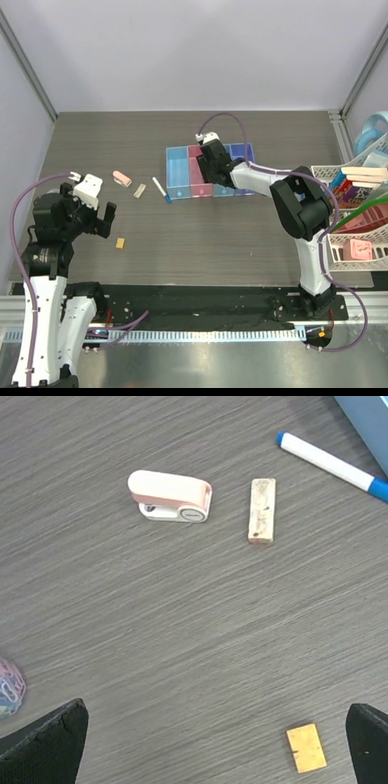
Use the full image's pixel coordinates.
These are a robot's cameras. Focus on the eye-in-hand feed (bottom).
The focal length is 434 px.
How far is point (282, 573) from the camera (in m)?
0.36
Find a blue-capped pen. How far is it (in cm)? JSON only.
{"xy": [339, 469], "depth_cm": 35.7}
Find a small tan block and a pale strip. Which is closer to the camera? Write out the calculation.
Small tan block: pixel (306, 748), depth: about 31.8 cm
Pale strip: pixel (261, 511), depth: about 35.7 cm
Compare the depths: 31.8 < 35.7
Closer to the camera: small tan block
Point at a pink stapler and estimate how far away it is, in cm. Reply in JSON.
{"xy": [171, 496], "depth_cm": 34.7}
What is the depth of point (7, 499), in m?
0.41
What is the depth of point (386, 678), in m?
0.33
